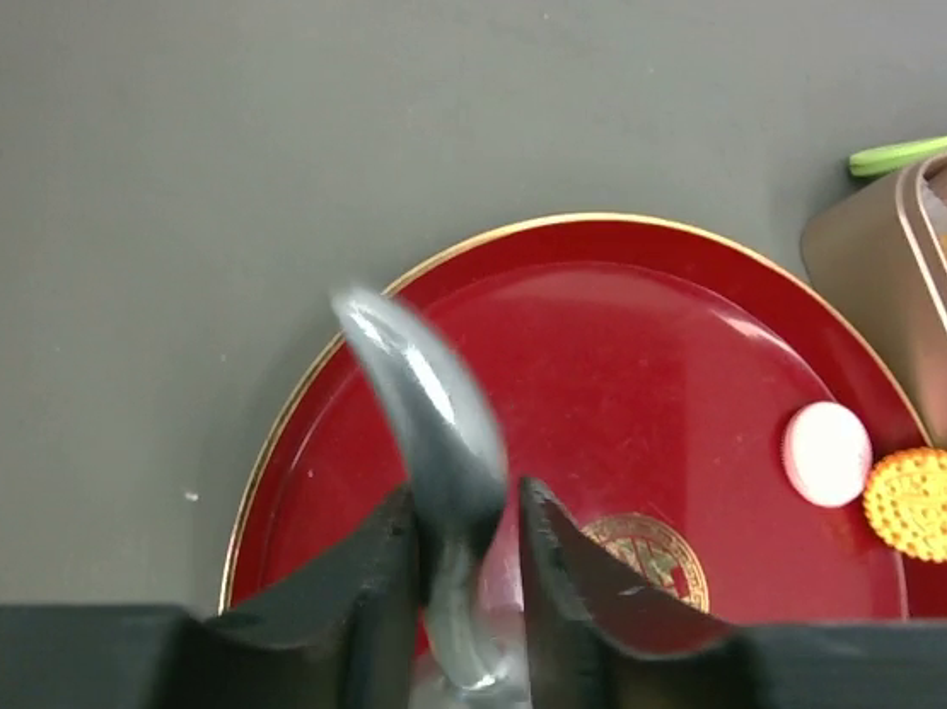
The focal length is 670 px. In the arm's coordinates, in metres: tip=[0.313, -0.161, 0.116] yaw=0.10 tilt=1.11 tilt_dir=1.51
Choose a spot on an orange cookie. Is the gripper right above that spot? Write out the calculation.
Orange cookie: at (930, 501)
Spot straight below the gripper: (468, 495)
Error right in the image ≈ 0.223 m
Error up in the image ≈ 0.008 m
Image right, in the arm's axes = (cos(yaw), sin(yaw)) = (cos(0.10), sin(0.10)) = (0.995, 0.100)
Image up, in the arm's axes = (-sin(yaw), cos(yaw)) = (-0.100, 0.995)
Move = error right × image right + error up × image up = 0.223 × (0.995, 0.100) + 0.008 × (-0.100, 0.995) = (0.221, 0.030) m
Target = tip + move = (0.313, -0.161) + (0.221, 0.030) = (0.534, -0.131) m
Distance to move = √(0.221² + 0.030²) = 0.223 m
Lined up (within 0.02 m)? 0.223 ≥ 0.02, so no
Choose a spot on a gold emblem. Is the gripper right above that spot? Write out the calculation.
Gold emblem: at (639, 541)
Spot straight below the gripper: (468, 495)
Error right in the image ≈ 0.101 m
Error up in the image ≈ -0.008 m
Image right, in the arm's axes = (cos(yaw), sin(yaw)) = (cos(0.10), sin(0.10)) = (0.995, 0.100)
Image up, in the arm's axes = (-sin(yaw), cos(yaw)) = (-0.100, 0.995)
Move = error right × image right + error up × image up = 0.101 × (0.995, 0.100) + (-0.008) × (-0.100, 0.995) = (0.101, 0.002) m
Target = tip + move = (0.313, -0.161) + (0.101, 0.002) = (0.414, -0.159) m
Distance to move = √(0.101² + 0.002²) = 0.101 m
Lined up (within 0.02 m)? 0.101 ≥ 0.02, so no
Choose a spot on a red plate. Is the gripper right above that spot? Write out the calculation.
Red plate: at (644, 353)
Spot straight below the gripper: (468, 495)
Error right in the image ≈ 0.106 m
Error up in the image ≈ 0.070 m
Image right, in the arm's axes = (cos(yaw), sin(yaw)) = (cos(0.10), sin(0.10)) = (0.995, 0.100)
Image up, in the arm's axes = (-sin(yaw), cos(yaw)) = (-0.100, 0.995)
Move = error right × image right + error up × image up = 0.106 × (0.995, 0.100) + 0.070 × (-0.100, 0.995) = (0.098, 0.080) m
Target = tip + move = (0.313, -0.161) + (0.098, 0.080) = (0.411, -0.081) m
Distance to move = √(0.098² + 0.080²) = 0.127 m
Lined up (within 0.02 m)? 0.127 ≥ 0.02, so no
